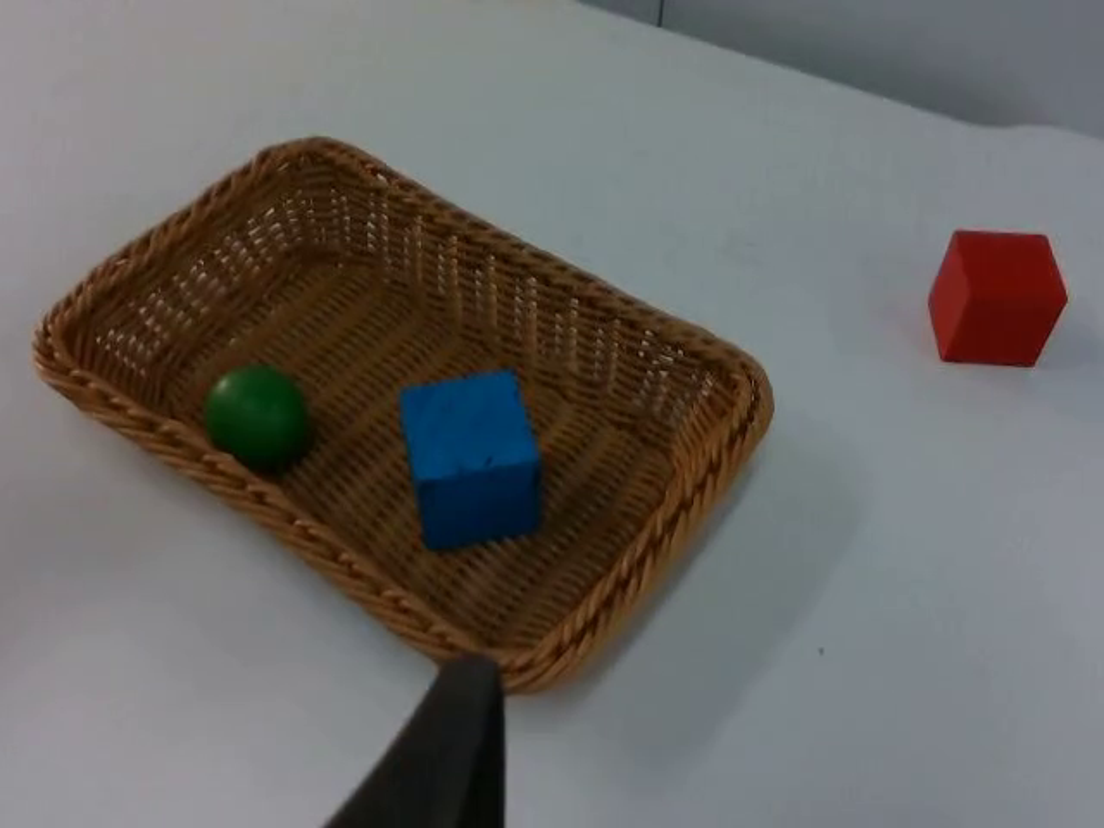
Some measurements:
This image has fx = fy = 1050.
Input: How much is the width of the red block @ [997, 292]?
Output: 2.8 inches
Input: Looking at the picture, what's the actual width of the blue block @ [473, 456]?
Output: 2.0 inches
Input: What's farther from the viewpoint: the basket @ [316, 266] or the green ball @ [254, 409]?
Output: the basket
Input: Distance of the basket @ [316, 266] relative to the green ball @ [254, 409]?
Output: 5.4 inches
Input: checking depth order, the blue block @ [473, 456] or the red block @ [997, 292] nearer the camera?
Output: the blue block
